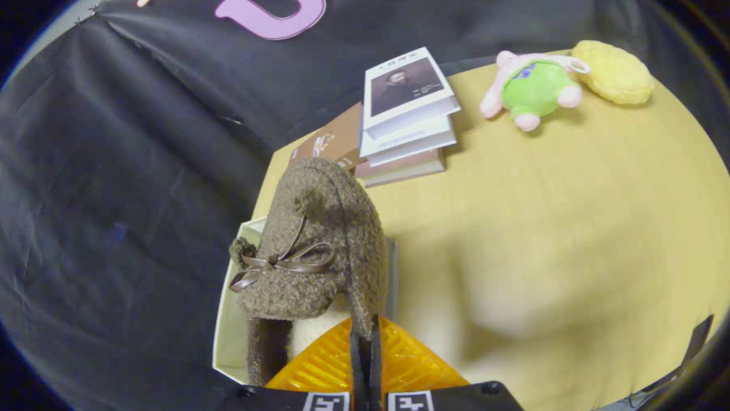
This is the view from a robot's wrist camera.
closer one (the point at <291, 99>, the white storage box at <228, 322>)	the white storage box at <228, 322>
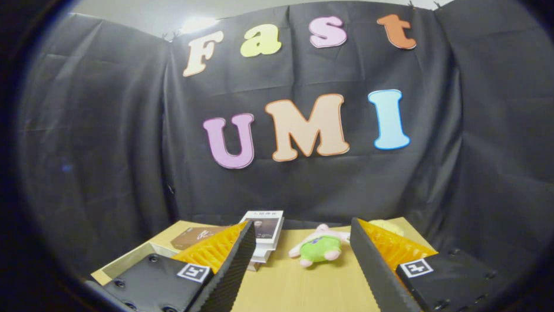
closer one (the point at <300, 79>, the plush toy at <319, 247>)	the plush toy at <319, 247>
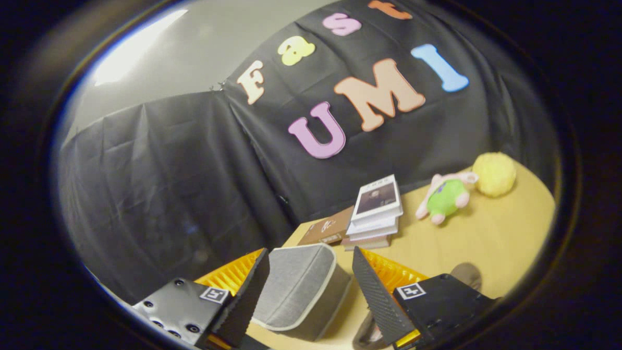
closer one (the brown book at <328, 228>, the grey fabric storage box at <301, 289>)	the grey fabric storage box
